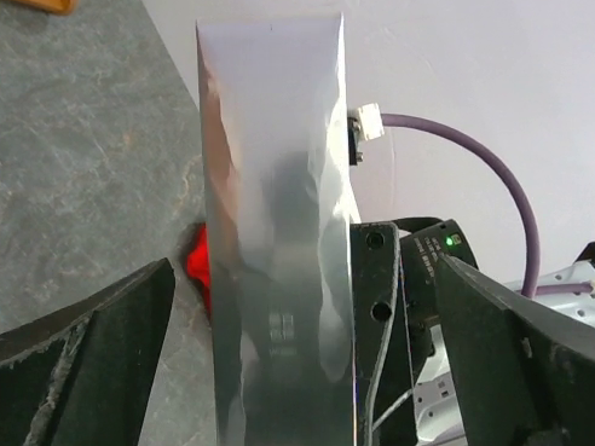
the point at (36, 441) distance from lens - 3.1 inches
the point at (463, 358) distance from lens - 4.8 inches
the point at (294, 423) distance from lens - 4.5 inches
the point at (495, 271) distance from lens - 31.9 inches
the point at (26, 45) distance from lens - 18.2 inches
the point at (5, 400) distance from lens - 2.7 inches
